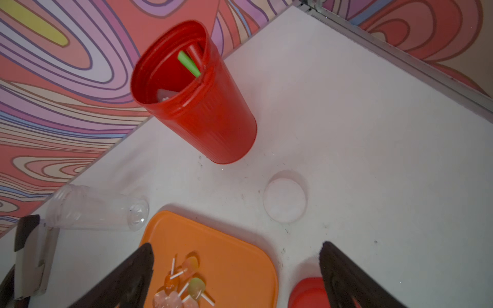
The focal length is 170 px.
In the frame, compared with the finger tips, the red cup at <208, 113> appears higher.
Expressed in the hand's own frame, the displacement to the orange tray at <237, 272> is 0.1 in to the left, 5.4 in down and 2.8 in forward.
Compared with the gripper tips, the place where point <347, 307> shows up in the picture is lower.
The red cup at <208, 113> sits 7.5 in from the camera.
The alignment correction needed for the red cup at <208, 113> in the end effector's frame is 1.4 in to the left and 1.5 in up.
